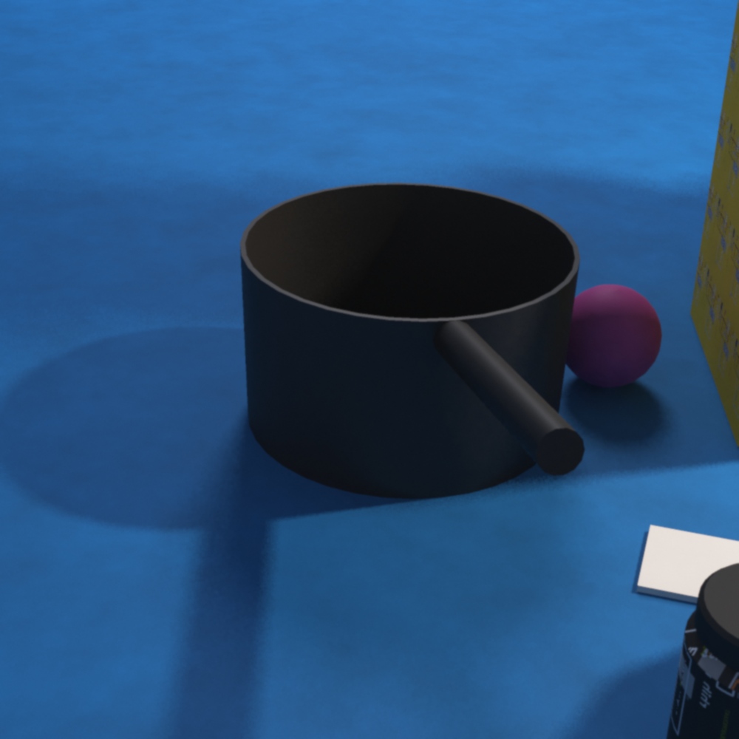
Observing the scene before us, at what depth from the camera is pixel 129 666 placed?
67.5cm

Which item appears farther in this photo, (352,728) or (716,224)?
(716,224)

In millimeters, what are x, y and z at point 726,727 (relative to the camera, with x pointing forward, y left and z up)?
(547, -138, -138)

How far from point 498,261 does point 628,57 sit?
760 millimetres

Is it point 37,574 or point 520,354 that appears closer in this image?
point 37,574

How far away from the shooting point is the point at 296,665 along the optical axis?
0.679 metres

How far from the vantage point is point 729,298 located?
90.3 centimetres

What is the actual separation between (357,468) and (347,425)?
28mm

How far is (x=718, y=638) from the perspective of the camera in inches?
21.23

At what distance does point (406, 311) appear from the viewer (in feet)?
3.157

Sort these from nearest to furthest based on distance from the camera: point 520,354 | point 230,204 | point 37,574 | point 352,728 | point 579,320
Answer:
point 352,728
point 37,574
point 520,354
point 579,320
point 230,204

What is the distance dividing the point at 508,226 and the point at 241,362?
198 millimetres

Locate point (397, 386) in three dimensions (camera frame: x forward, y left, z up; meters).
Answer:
(0.769, -0.015, -0.009)

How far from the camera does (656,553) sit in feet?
2.494

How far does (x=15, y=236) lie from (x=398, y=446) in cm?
46.3

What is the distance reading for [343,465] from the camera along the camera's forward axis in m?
0.804

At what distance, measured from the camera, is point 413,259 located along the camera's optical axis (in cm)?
94.5
